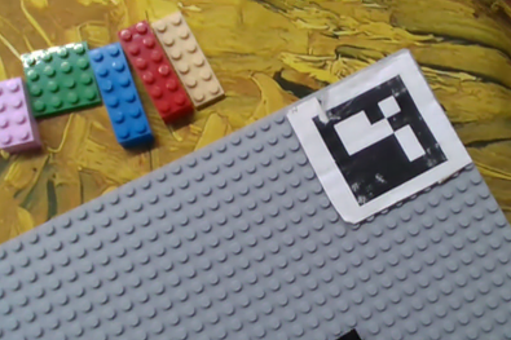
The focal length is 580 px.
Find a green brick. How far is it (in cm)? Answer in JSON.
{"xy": [64, 91], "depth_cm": 27.9}
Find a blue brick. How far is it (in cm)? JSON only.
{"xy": [109, 63], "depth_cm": 27.6}
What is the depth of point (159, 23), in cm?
28.5
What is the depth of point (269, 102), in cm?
28.7
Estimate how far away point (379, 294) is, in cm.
27.4
